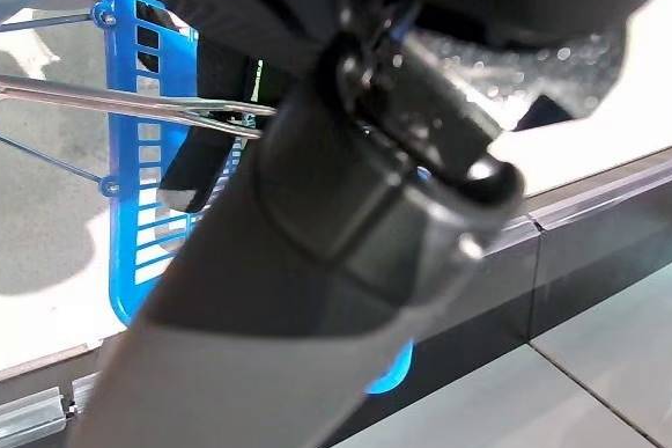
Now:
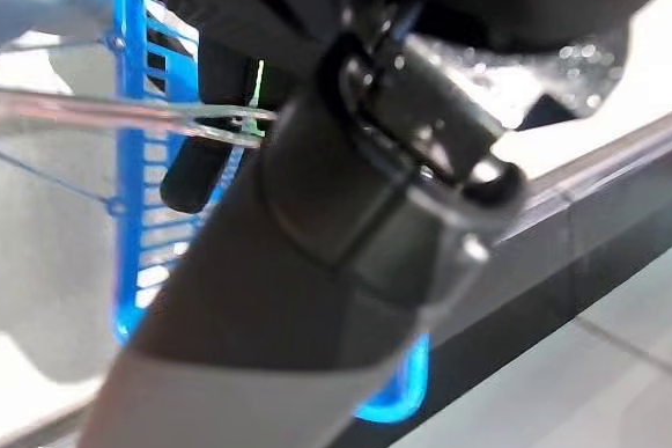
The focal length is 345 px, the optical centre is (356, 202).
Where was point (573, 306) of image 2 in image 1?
[528, 330]
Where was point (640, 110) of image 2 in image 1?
[622, 149]
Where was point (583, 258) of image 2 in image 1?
[544, 287]
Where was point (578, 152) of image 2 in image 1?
[557, 182]
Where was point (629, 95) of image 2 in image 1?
[614, 133]
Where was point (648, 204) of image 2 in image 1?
[614, 241]
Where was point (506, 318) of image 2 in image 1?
[463, 335]
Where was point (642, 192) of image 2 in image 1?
[610, 230]
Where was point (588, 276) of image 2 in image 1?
[547, 303]
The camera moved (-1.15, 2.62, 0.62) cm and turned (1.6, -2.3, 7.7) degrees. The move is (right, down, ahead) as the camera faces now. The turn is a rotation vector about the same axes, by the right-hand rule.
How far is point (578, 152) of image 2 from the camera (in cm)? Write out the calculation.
In image 1: (557, 182)
Lens distortion: small
Without the rotation = (557, 182) rotated by (-1.6, 2.3, -7.7) degrees = (571, 163)
Disparity in y = 163 - 152 = 11 px
Pixels from centre = 163 - 202 = -39 px
Depth = (focal length * move down - pixels from centre * move ahead) / disparity = (345 * 2.62 - (-39) * 0.62) / 11 = (903.9 - (-24.18)) / 11 = 928.08 / 11 = 84.4 cm
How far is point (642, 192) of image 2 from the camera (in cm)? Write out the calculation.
In image 1: (610, 230)
Lens distortion: small
Without the rotation = (610, 230) rotated by (-1.6, 2.3, -7.7) degrees = (635, 204)
Disparity in y = 204 - 192 = 12 px
Pixels from centre = 204 - 202 = 2 px
Depth = (focal length * move down - pixels from centre * move ahead) / disparity = (345 * 2.62 - 2 * 0.62) / 12 = (903.9 - 1.24) / 12 = 902.66 / 12 = 75.2 cm
